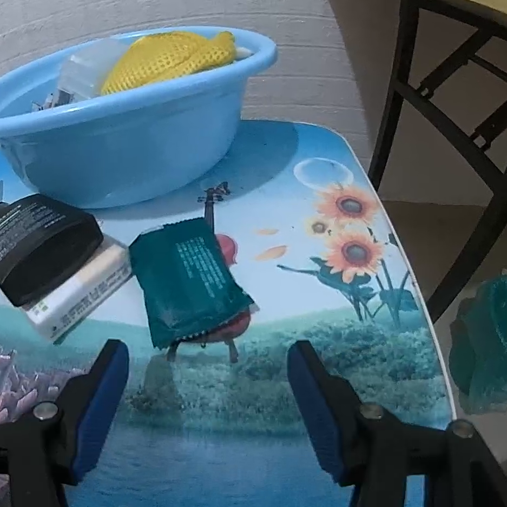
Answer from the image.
Q: Find the depth of the green sachet. Answer in a sentence.
A: It's roughly 16.7 centimeters from the lens.
Q: Find the depth of the white tube. Answer in a sentence.
A: It's roughly 16.0 centimeters from the lens.
Q: Looking at the green sachet, how wide is it? Tell me briefly.
A: 4.7 centimeters
